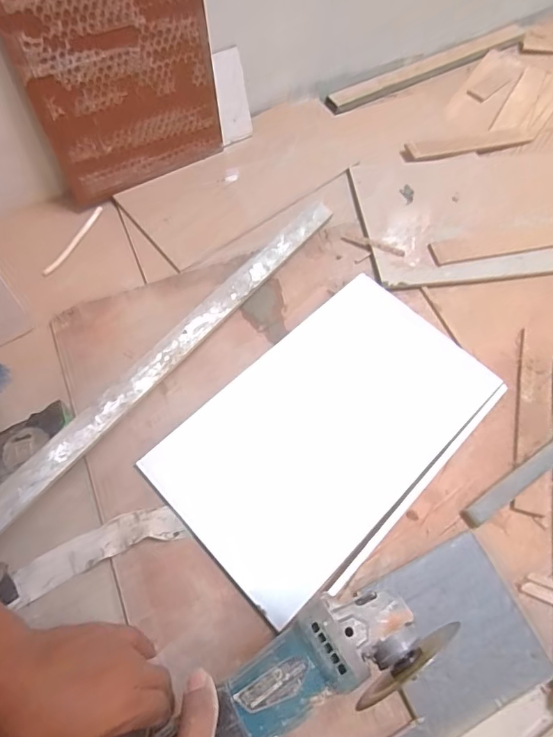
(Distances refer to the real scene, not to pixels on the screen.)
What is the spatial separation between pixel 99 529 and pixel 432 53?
39.89 inches

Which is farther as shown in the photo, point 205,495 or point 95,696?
point 205,495

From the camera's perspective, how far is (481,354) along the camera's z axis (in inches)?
24.58

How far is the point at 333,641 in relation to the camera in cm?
35.6

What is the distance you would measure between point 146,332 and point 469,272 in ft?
1.50

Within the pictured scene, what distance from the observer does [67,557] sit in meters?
0.52

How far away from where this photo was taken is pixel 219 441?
0.58 m

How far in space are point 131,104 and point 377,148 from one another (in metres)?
0.39

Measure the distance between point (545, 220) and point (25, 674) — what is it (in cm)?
81.6

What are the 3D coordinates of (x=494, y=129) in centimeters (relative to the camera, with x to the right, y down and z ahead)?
(38.2, -42.0, 83.6)

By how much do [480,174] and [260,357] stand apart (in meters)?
0.49

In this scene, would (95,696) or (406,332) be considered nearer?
(95,696)

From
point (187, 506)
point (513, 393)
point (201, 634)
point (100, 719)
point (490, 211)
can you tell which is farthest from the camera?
point (490, 211)

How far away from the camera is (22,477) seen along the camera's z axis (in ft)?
1.65

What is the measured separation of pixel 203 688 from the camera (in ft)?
1.16

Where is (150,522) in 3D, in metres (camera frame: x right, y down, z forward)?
(-0.139, 0.168, 0.529)

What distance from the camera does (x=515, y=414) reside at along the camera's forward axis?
59.0 cm

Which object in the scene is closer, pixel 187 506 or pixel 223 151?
pixel 187 506

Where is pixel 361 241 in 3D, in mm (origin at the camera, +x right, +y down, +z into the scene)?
(125, -187, 701)

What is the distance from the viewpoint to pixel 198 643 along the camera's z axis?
482 mm

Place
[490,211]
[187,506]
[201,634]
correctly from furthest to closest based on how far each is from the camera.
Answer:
[490,211] → [187,506] → [201,634]

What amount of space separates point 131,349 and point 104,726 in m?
0.41

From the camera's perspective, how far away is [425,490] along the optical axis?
55.5 cm
